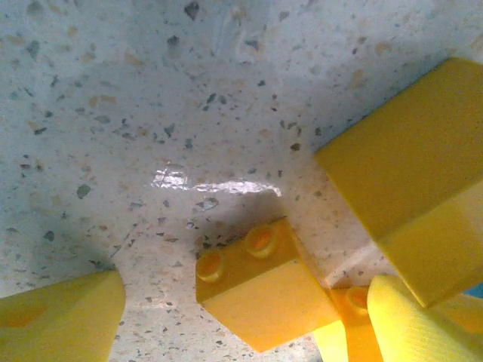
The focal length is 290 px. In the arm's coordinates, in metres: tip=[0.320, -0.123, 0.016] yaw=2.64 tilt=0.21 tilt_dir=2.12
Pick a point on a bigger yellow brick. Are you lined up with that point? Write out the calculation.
Bigger yellow brick: pixel (407, 182)
Where the gripper would land: (245, 288)
Offset right in the picture ~ 0.030 m
Offset up in the picture ~ 0.048 m
Picture right, in the arm's axes = (cos(yaw), sin(yaw)) = (cos(2.64), sin(2.64)) = (-0.877, 0.481)
Picture up, in the arm's axes = (-sin(yaw), cos(yaw)) = (-0.481, -0.877)
Move = offset right * picture right + offset up * picture up = 0.030 * (-0.877, 0.481) + 0.048 * (-0.481, -0.877) = (-0.049, -0.028) m
Goal = tip + move = (0.320, -0.123) + (-0.049, -0.028) = (0.271, -0.151) m
Distance to move = sqrt((-0.049)**2 + (-0.028)**2) = 0.056 m
Lined up (within 0.02 m)? 0.056 >= 0.02, so no
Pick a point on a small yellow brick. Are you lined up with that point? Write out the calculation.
Small yellow brick: pixel (260, 289)
Where the gripper would land: (245, 288)
Offset right in the picture ~ 0.003 m
Offset up in the picture ~ 0.012 m
Picture right, in the arm's axes = (cos(yaw), sin(yaw)) = (cos(2.64), sin(2.64)) = (-0.877, 0.481)
Picture up, in the arm's axes = (-sin(yaw), cos(yaw)) = (-0.481, -0.877)
Move = offset right * picture right + offset up * picture up = 0.003 * (-0.877, 0.481) + 0.012 * (-0.481, -0.877) = (-0.008, -0.009) m
Goal = tip + move = (0.320, -0.123) + (-0.008, -0.009) = (0.312, -0.132) m
Distance to move = sqrt((-0.008)**2 + (-0.009)**2) = 0.012 m
Lined up (within 0.02 m)? 0.012 < 0.02, so yes
